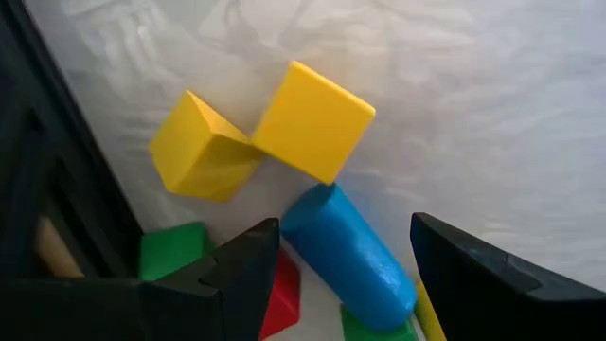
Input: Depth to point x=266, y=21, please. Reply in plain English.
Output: Roughly 11.3 cm from the viewpoint.
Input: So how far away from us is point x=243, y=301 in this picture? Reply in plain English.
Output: Depth: 6.9 cm.
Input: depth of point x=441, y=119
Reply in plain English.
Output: The depth is 12.5 cm.
